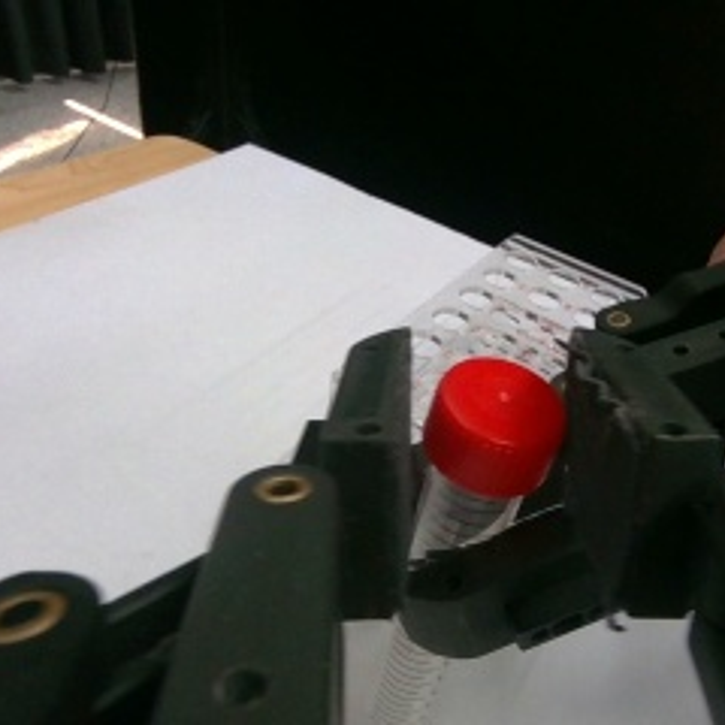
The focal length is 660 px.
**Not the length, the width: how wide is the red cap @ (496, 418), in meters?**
0.021

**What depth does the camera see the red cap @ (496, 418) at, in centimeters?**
10.4

